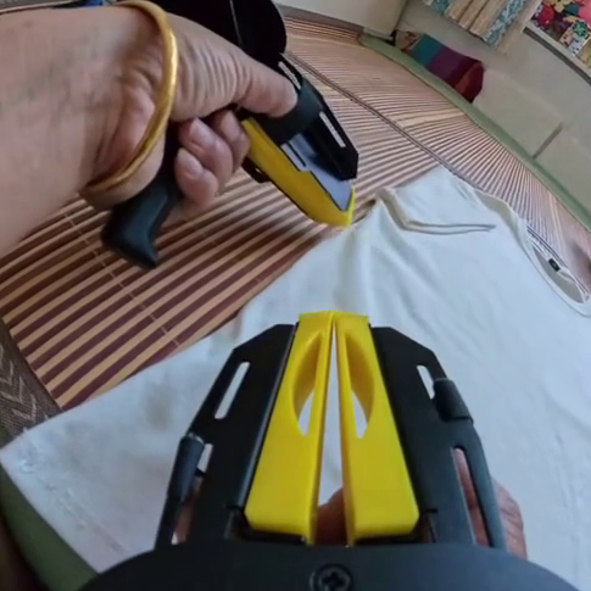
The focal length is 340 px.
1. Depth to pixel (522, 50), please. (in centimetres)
Estimated at 157.6 cm.
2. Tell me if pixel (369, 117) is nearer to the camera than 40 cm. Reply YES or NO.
NO
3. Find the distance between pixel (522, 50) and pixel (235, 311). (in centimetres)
Around 253.0 cm.
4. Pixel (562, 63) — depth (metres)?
1.458 m.
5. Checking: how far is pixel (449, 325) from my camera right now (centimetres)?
Looks like 42.1 cm.
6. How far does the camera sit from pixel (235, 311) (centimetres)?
It's 33.7 cm away.
